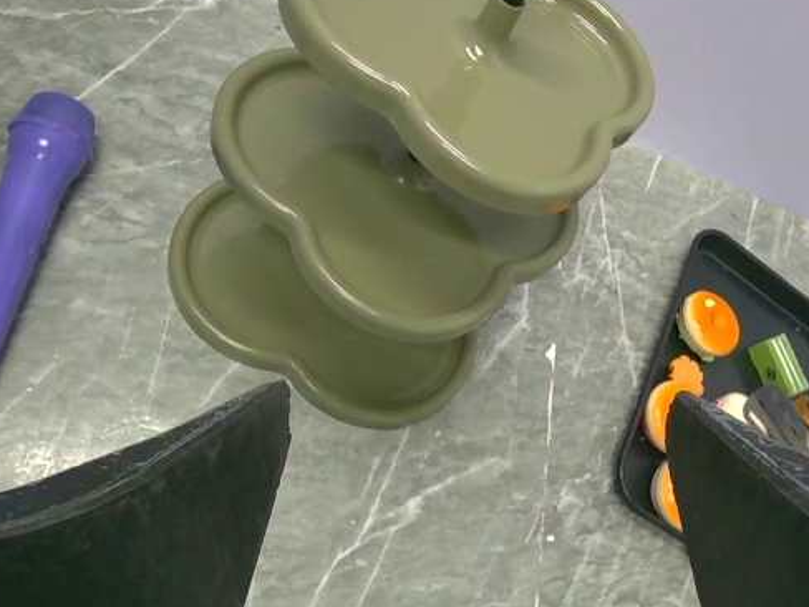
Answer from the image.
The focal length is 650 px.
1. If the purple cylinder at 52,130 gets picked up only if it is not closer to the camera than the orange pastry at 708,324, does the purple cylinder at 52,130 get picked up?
no
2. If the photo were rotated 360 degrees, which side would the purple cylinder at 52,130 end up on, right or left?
left
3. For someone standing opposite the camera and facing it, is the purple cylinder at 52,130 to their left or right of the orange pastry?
right
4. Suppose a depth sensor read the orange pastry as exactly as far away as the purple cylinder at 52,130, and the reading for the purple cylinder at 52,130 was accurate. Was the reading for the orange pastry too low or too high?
too low
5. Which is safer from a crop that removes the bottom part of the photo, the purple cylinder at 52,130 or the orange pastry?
the purple cylinder
